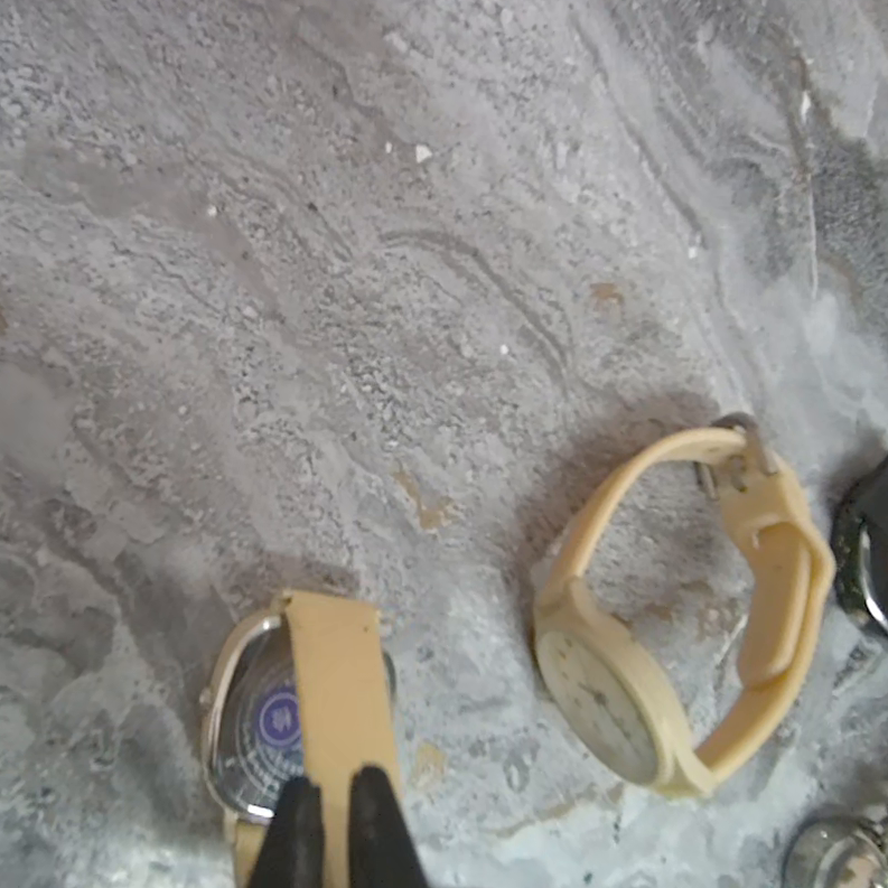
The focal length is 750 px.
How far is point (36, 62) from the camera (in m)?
0.130
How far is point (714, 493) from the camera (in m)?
0.168
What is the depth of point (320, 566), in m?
0.141
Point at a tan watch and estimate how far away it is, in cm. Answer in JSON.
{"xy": [607, 683], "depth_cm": 13.1}
